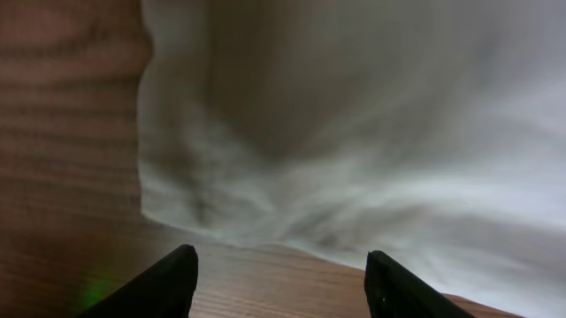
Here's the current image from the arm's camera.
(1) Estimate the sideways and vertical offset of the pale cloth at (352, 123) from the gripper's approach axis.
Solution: Go 3 centimetres right and 4 centimetres up.
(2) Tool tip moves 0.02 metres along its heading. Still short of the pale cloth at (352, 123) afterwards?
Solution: yep
